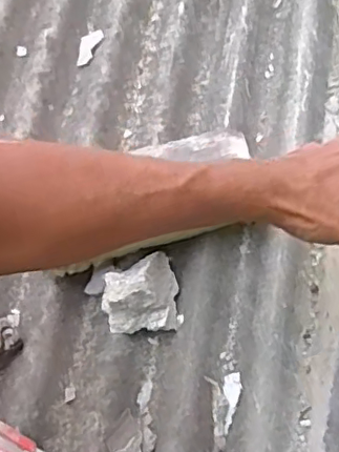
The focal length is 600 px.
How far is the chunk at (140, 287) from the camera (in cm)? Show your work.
Opposite edges: (154, 251), (154, 331)
True size ≈ 7.9 cm
Size in the image = 331 − 251 = 80 px
Depth = focal length × true size / size in the image = 600 × 7.9 / 80 = 59.2 cm
